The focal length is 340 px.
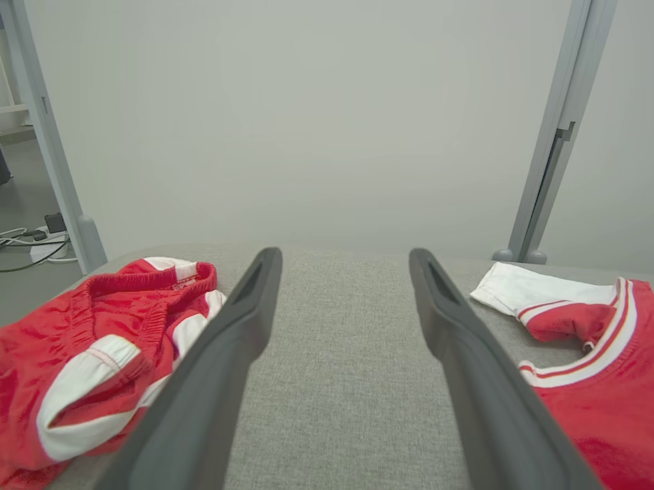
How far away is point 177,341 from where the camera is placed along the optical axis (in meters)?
0.237

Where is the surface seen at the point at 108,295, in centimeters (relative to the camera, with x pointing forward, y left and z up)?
(29.3, 18.1, -4.2)

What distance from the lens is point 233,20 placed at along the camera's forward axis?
571 mm

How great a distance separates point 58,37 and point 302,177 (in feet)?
1.724

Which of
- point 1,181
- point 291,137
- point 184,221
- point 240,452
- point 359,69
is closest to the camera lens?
point 240,452

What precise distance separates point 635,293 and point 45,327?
0.453 meters

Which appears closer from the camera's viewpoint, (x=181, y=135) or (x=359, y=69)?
(x=359, y=69)

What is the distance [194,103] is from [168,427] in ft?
2.296

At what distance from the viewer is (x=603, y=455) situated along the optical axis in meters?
0.160

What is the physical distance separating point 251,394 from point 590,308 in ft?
0.846

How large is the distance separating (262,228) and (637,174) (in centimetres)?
74.7

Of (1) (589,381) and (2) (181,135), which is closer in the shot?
(1) (589,381)

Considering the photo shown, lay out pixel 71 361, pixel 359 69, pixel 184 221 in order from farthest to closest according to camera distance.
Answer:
pixel 184 221, pixel 359 69, pixel 71 361

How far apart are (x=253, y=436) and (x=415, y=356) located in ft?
0.412

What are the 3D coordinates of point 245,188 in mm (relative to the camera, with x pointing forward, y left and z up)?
(714, 168, 118)

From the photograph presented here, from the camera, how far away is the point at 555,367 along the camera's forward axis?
23.9cm

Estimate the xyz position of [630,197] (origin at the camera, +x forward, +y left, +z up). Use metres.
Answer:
(0.581, -0.580, 0.091)

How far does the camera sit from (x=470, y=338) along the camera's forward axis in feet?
0.235

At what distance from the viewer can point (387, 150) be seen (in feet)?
2.045

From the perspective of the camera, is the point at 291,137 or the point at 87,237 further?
the point at 87,237

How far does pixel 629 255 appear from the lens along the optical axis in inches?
24.93

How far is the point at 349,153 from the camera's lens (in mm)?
639

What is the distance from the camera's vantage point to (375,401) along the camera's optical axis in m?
0.224
